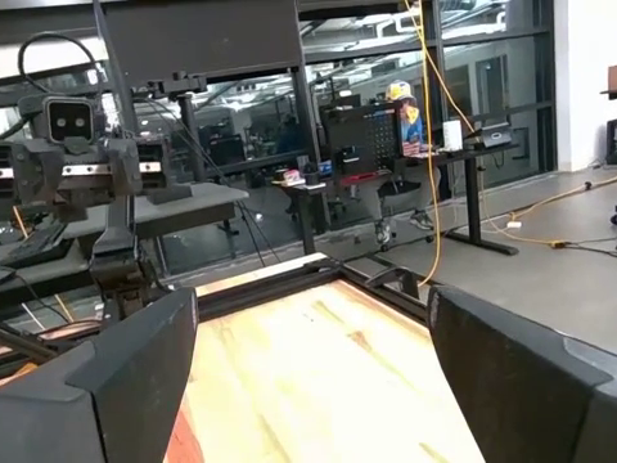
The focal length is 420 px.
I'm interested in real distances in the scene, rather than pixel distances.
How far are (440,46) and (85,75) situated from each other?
306.1 cm

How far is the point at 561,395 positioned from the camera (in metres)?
0.066

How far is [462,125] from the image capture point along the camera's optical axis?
3.089 metres

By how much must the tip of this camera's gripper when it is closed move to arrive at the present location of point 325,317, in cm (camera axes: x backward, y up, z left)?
(-53.9, -11.4, -2.3)

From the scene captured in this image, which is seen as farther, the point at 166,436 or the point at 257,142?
the point at 257,142

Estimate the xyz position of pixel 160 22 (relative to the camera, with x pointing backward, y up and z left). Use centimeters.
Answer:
(-287.0, 148.9, 106.0)

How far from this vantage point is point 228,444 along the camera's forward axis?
0.405 meters

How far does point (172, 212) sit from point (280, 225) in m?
2.639

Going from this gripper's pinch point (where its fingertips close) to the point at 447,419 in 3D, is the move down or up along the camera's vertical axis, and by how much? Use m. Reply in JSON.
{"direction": "down", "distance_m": 0.159}

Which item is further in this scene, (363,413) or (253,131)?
(253,131)

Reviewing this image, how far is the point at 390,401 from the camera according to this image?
1.433 feet

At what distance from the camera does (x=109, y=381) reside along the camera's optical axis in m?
0.060

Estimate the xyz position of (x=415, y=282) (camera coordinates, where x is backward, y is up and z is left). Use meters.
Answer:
(-0.698, -0.083, -0.175)

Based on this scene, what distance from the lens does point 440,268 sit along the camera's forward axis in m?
2.997

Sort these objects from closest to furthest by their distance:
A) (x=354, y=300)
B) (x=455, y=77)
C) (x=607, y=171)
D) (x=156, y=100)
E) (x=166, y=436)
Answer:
(x=166, y=436), (x=354, y=300), (x=156, y=100), (x=455, y=77), (x=607, y=171)

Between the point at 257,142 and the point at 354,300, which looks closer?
the point at 354,300

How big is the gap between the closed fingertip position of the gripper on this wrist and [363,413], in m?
0.359

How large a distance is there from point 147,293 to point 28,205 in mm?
306

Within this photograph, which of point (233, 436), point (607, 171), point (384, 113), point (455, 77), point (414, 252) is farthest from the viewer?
point (607, 171)

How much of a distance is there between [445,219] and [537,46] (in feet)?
7.449

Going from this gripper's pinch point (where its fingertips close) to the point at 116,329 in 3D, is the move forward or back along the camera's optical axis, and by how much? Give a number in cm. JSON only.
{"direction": "back", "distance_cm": 3.3}

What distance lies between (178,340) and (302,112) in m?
3.523

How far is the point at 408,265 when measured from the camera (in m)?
3.134

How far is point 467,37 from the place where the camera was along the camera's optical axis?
406.7 centimetres

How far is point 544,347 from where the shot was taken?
0.073 metres

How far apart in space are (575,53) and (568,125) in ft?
2.309

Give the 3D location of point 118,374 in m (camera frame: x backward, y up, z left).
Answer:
(-0.063, -0.023, 0.030)
